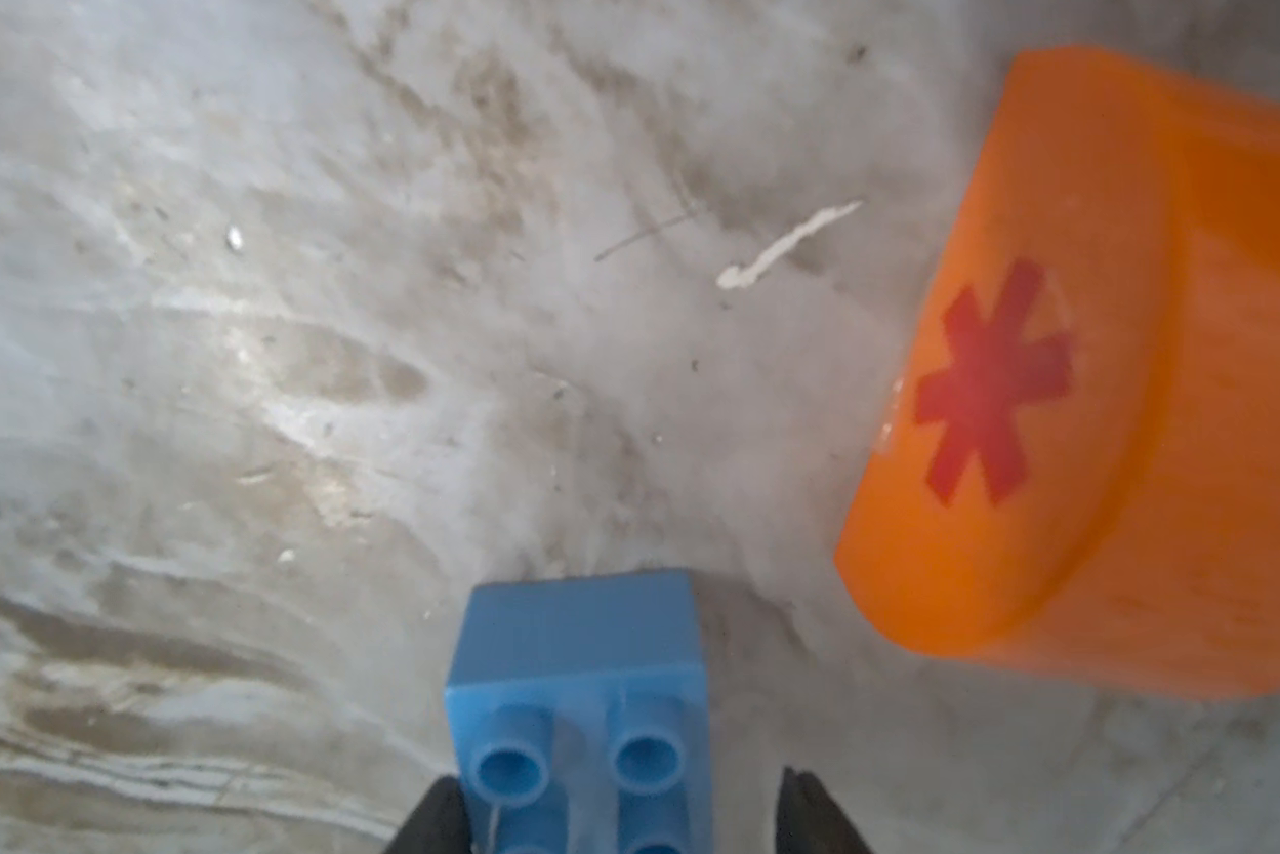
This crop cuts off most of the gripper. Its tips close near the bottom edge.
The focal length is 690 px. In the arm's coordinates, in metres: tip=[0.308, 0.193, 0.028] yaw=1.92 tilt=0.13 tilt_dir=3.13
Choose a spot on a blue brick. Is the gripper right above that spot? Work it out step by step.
Blue brick: pixel (579, 667)
Going straight down, the gripper lands at: (634, 812)
Error right in the image ≈ -0.007 m
Error up in the image ≈ 0.025 m
Image right, in the arm's axes = (cos(yaw), sin(yaw)) = (cos(1.92), sin(1.92)) = (-0.342, 0.940)
Image up, in the arm's axes = (-sin(yaw), cos(yaw)) = (-0.940, -0.342)
Move = error right * image right + error up * image up = -0.007 * (-0.342, 0.940) + 0.025 * (-0.940, -0.342) = (-0.021, -0.015) m
New position = tip + move = (0.308, 0.193) + (-0.021, -0.015) = (0.287, 0.178) m
Length of the move = sqrt((-0.021)^2 + (-0.015)^2) = 0.026 m
Lined up (within 0.02 m)? 0.026 >= 0.02, so no
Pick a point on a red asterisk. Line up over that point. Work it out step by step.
Red asterisk: pixel (1003, 373)
Going straight down, the gripper lands at: (634, 812)
Error right in the image ≈ 0.036 m
Error up in the image ≈ 0.060 m
Image right, in the arm's axes = (cos(yaw), sin(yaw)) = (cos(1.92), sin(1.92)) = (-0.342, 0.940)
Image up, in the arm's axes = (-sin(yaw), cos(yaw)) = (-0.940, -0.342)
Move = error right * image right + error up * image up = 0.036 * (-0.342, 0.940) + 0.060 * (-0.940, -0.342) = (-0.069, 0.013) m
New position = tip + move = (0.308, 0.193) + (-0.069, 0.013) = (0.239, 0.206) m
Length of the move = sqrt((-0.069)^2 + 0.013^2) = 0.070 m
Lined up already (within 0.02 m)? 0.070 >= 0.02, so no
